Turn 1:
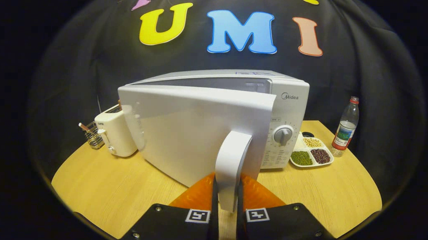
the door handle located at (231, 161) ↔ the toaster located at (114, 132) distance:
14.7 inches
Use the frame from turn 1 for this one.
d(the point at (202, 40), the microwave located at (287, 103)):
22.2 inches
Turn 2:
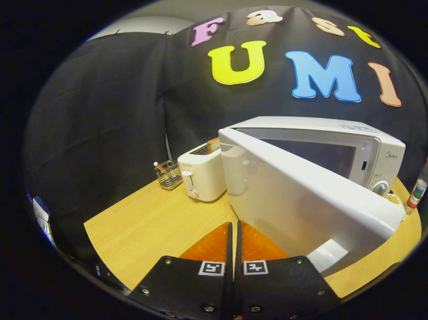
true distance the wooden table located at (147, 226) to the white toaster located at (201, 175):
10.0 inches
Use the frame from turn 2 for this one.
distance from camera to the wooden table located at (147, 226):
14.4 inches
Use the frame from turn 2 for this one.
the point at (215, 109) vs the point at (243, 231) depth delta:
24.0 inches
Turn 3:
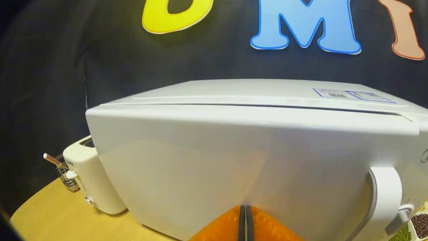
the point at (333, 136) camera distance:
3.4 inches
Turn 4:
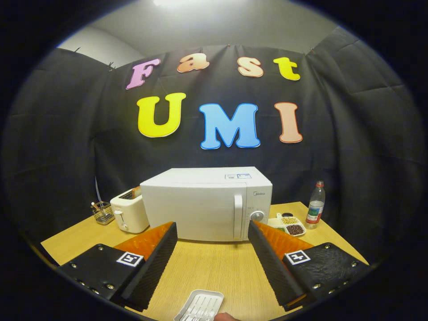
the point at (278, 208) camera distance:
24.6 inches
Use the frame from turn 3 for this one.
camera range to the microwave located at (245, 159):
4.5 inches
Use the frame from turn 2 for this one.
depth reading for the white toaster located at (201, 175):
15.5 inches
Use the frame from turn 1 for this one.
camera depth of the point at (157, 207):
2.7 inches
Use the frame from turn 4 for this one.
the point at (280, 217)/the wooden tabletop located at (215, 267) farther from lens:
The point at (280, 217)
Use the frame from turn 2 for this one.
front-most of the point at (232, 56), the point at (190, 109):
The point at (232, 56)
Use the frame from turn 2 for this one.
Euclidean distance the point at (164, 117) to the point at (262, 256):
40.2 inches
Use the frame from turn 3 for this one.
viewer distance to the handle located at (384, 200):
2.4 inches
